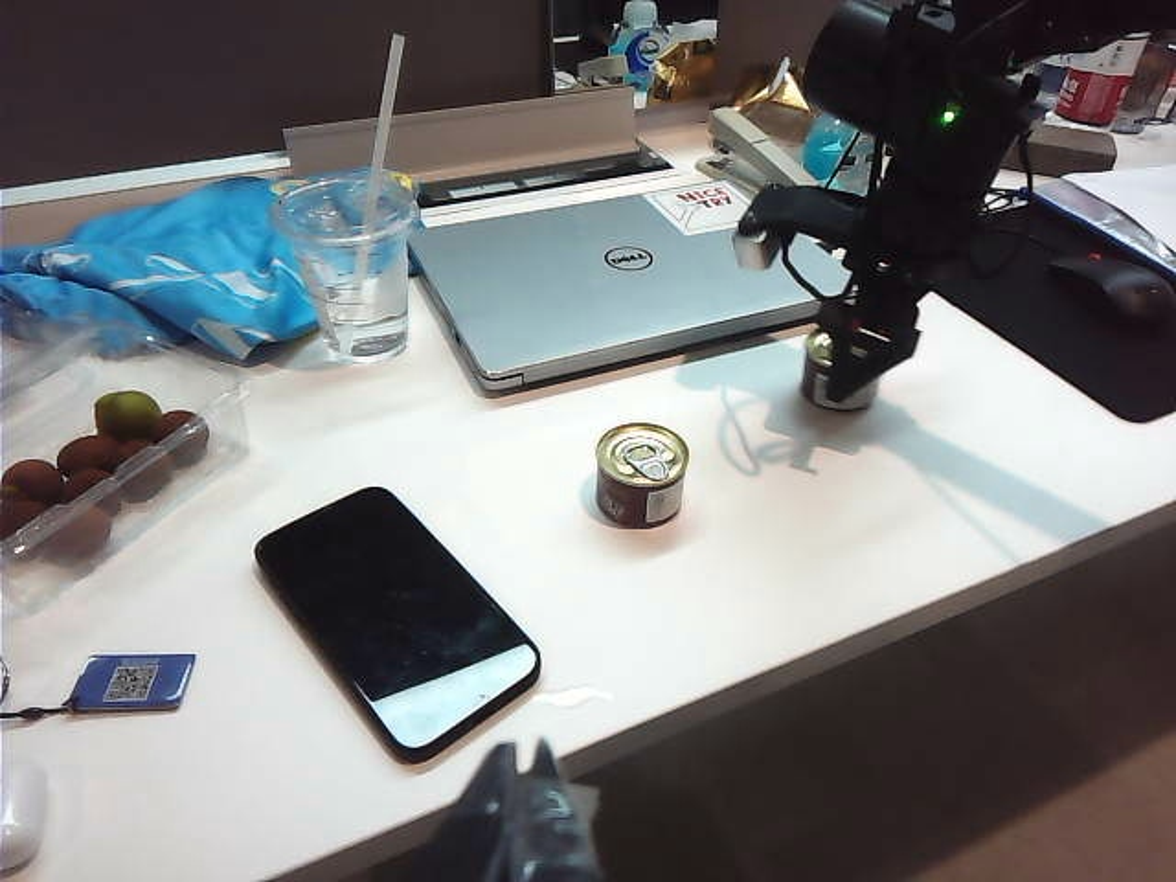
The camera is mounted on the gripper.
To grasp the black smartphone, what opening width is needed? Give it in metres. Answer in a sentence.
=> The black smartphone is approximately 0.08 m in width.
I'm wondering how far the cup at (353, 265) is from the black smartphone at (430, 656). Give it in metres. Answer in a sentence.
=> The vector from the black smartphone at (430, 656) to the cup at (353, 265) has a length of 0.27 m.
